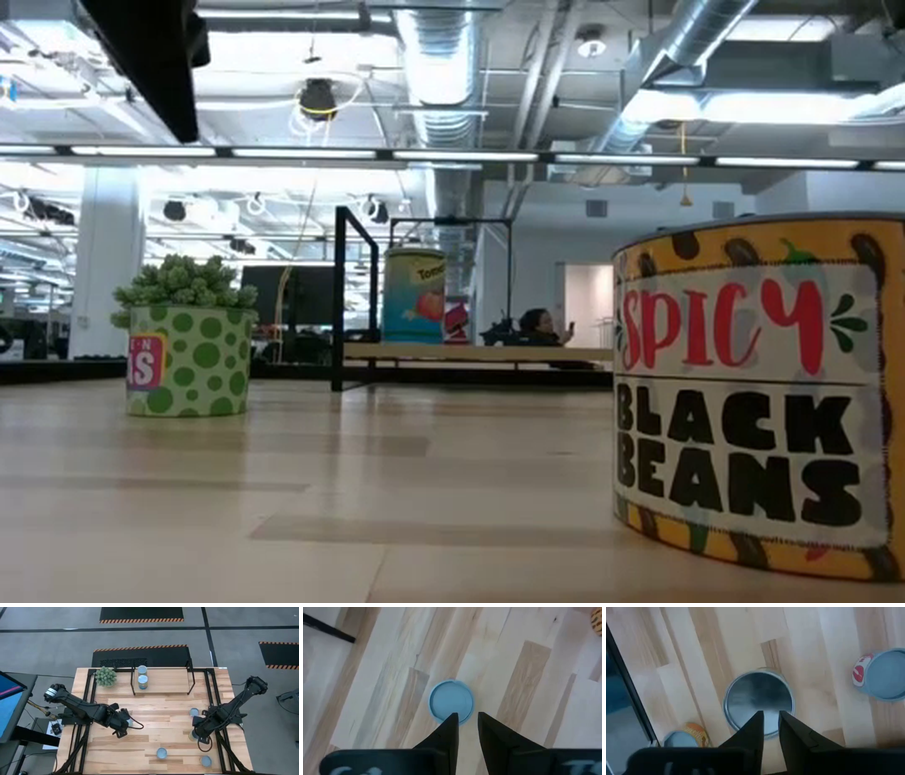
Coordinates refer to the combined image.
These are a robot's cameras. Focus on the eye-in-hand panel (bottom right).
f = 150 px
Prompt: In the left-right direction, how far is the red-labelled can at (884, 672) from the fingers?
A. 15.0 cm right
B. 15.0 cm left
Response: A. 15.0 cm right

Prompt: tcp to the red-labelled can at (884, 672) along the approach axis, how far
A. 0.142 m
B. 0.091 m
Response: B. 0.091 m

